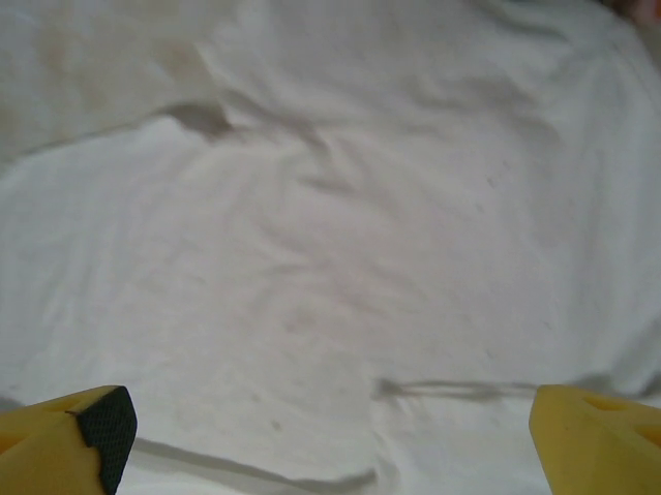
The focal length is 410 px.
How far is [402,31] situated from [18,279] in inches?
15.22

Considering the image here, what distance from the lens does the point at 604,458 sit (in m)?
0.070

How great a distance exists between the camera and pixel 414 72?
24.2 centimetres

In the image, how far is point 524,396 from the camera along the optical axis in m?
0.230

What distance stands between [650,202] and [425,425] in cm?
17.5

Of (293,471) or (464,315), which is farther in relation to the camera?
(293,471)

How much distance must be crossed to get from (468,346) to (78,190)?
32.6cm

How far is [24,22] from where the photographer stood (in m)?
0.348

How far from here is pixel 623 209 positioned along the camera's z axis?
0.210 meters

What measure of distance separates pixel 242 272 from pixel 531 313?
18.7cm

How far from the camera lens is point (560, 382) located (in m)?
0.224

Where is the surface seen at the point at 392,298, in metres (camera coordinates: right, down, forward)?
(0.039, 0.032, 0.253)

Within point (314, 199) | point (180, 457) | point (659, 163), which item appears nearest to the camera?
point (659, 163)

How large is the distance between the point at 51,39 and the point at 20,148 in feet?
0.319

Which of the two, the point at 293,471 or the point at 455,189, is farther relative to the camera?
the point at 293,471

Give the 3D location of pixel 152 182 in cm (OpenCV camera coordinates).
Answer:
(-13.6, -5.0, 31.1)

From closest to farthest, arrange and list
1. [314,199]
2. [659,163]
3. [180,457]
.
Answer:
[659,163] → [314,199] → [180,457]

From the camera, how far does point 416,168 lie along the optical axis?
9.64 inches

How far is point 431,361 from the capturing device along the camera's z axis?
247 millimetres

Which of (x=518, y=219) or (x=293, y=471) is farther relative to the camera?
(x=293, y=471)

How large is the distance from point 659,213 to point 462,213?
0.096m

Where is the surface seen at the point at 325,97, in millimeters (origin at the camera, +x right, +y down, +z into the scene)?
(-3, -96, 262)

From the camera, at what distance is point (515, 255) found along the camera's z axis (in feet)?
0.751
